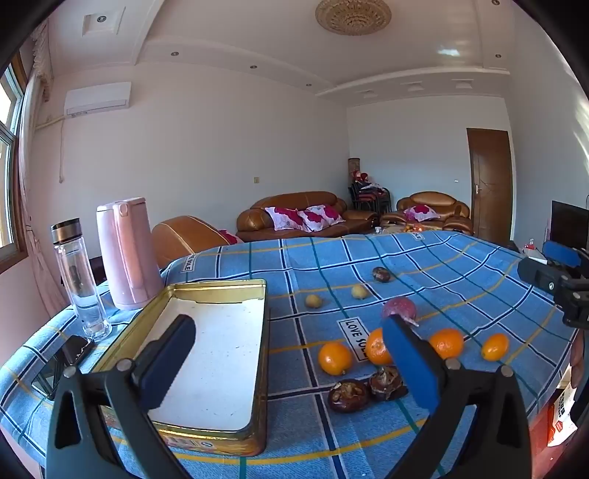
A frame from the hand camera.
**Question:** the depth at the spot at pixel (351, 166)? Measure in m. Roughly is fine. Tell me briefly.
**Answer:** The camera is 4.5 m from the spot at pixel (351, 166).

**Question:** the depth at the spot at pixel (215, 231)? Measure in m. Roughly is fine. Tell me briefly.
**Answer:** Around 1.4 m.

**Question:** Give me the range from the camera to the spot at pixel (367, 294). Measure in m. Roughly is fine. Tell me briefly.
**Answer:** The depth is 0.4 m.

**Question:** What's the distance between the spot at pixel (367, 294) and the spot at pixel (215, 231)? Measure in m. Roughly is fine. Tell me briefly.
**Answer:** Just about 1.2 m.

